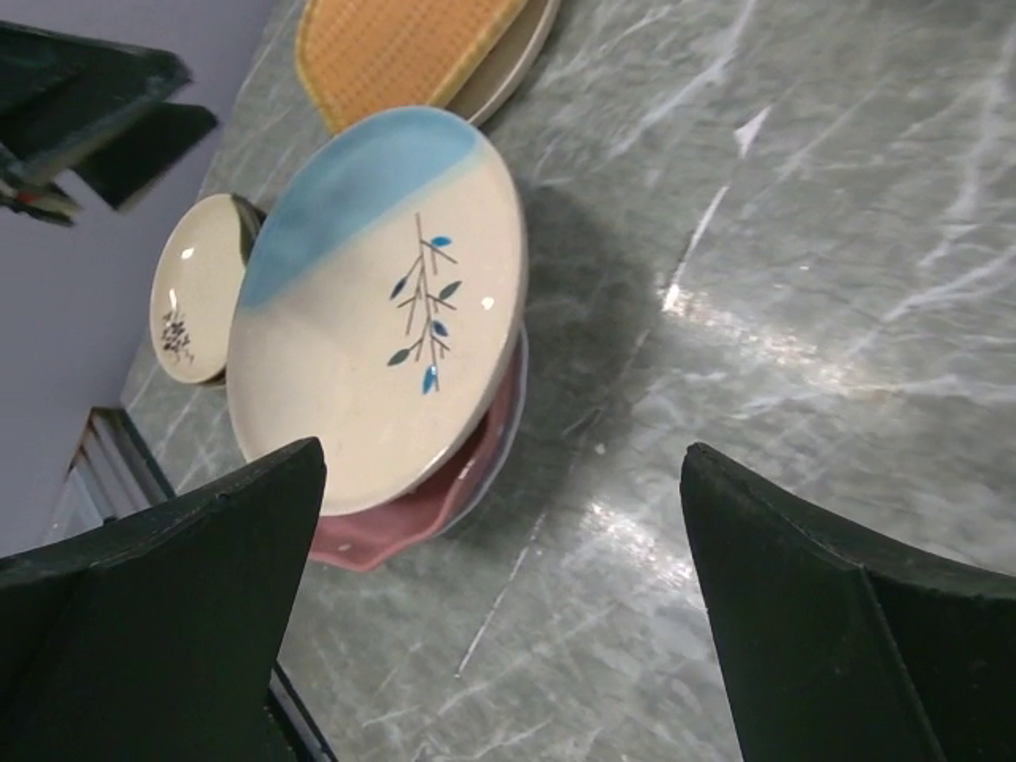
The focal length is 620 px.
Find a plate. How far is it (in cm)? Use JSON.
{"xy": [510, 62], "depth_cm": 35.7}
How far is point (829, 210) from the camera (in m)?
0.255
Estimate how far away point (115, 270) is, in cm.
61.4
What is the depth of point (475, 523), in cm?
34.0
